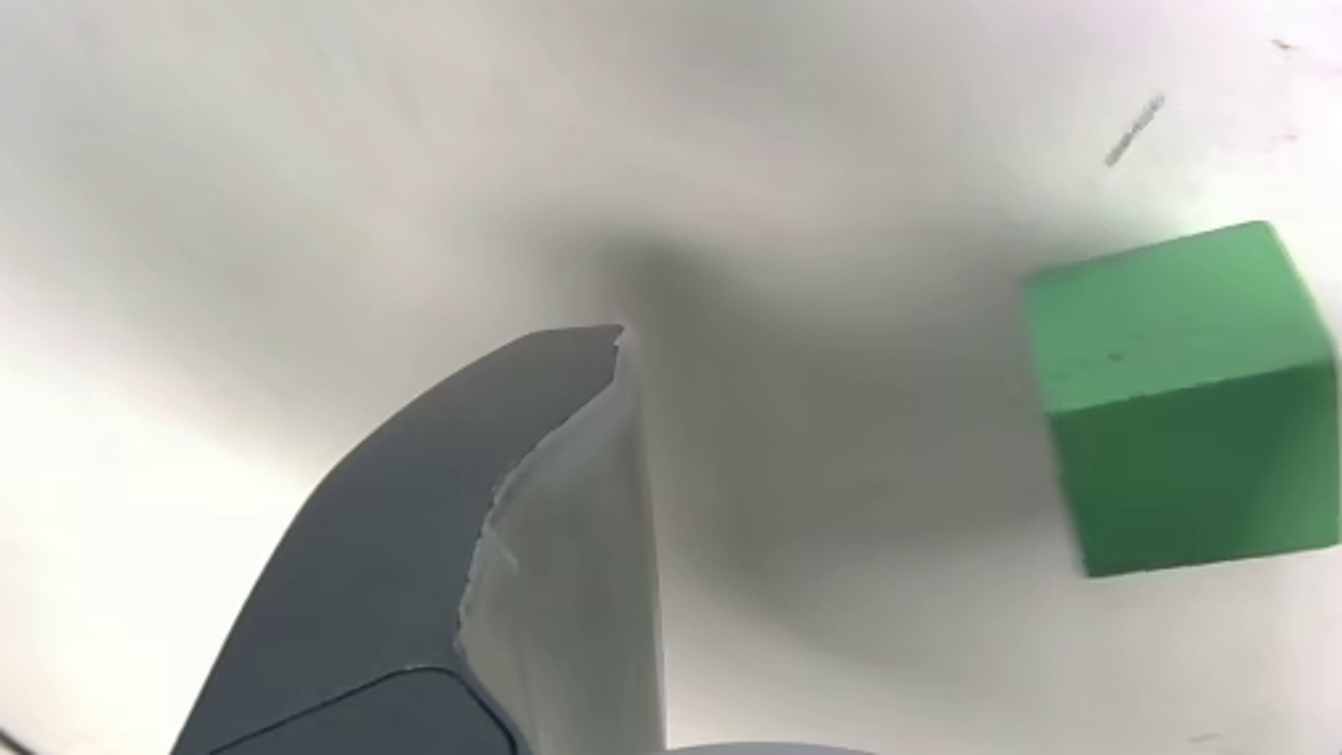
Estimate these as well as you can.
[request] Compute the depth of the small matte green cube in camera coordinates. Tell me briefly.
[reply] From the lens, the small matte green cube is about 0.149m away.
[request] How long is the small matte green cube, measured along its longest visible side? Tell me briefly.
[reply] In real life, the small matte green cube is about 0.053m long.
